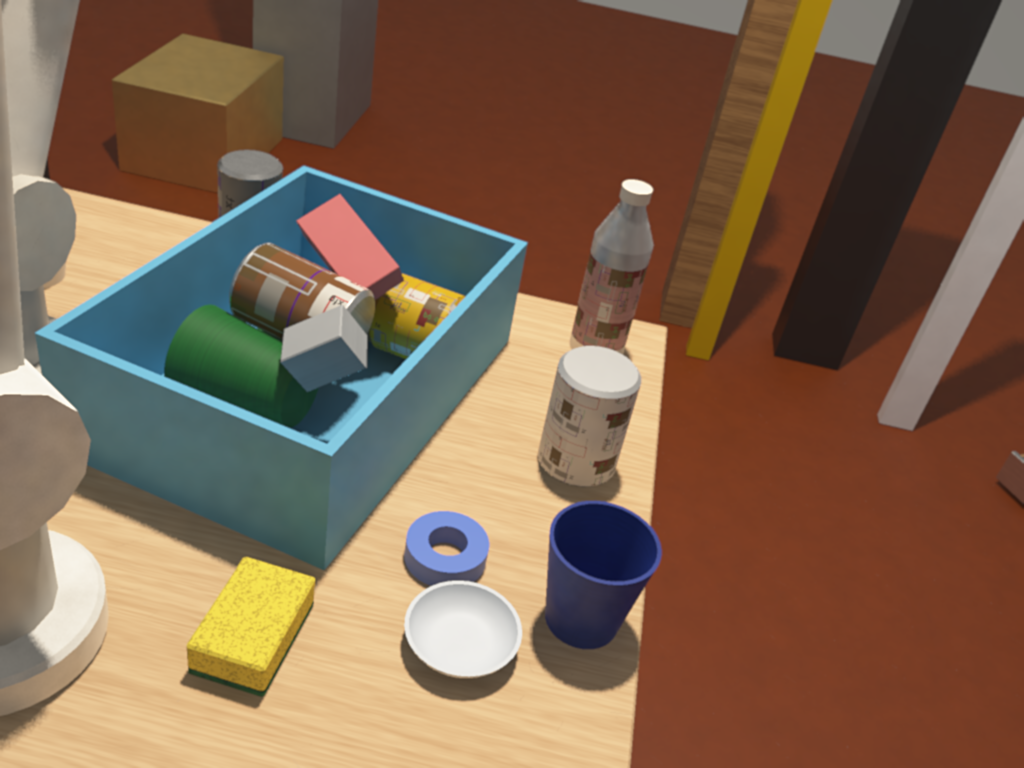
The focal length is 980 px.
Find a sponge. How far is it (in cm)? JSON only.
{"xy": [251, 627], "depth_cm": 67.5}
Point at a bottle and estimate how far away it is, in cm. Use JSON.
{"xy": [615, 272], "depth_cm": 98.6}
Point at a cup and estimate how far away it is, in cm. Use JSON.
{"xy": [236, 366], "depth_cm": 82.7}
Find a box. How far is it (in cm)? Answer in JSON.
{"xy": [350, 247], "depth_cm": 92.5}
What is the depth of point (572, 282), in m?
2.71
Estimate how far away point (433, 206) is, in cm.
294.1
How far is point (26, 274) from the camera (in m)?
0.78
